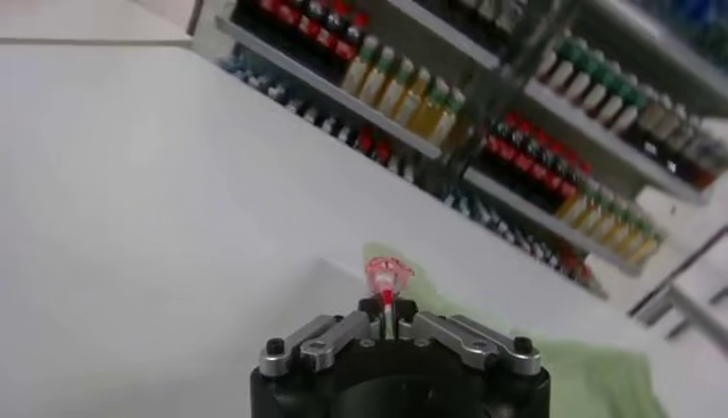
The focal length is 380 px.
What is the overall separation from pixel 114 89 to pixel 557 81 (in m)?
1.352

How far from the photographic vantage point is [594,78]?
1.283m

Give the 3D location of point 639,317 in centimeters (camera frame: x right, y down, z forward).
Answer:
(103.6, 38.4, 139.6)

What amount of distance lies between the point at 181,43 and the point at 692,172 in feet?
5.677

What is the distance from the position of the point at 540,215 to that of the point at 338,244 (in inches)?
50.52

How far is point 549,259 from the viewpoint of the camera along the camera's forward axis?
150.8 centimetres

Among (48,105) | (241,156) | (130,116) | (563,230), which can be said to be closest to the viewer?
(48,105)

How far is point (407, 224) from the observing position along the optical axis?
45.9 centimetres

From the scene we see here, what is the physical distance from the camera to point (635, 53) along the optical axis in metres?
1.365

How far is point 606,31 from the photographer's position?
4.355ft

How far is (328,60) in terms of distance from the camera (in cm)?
129.0

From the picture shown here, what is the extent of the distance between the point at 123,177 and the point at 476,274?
0.368 meters

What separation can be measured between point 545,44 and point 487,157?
411mm

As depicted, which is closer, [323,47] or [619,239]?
[323,47]

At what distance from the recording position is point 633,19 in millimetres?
1201

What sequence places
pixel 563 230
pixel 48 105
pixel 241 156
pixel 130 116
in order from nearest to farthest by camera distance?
pixel 48 105
pixel 130 116
pixel 241 156
pixel 563 230

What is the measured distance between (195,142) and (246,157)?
0.160 ft

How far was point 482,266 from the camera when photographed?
0.479 metres

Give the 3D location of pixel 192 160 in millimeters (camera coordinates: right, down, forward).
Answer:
(-142, -45, 309)

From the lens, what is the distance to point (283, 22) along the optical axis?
4.050 feet

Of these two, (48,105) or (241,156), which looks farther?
(241,156)

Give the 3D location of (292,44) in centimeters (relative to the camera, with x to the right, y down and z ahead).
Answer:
(-24.3, -58.1, 127.5)

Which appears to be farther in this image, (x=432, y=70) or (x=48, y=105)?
(x=432, y=70)
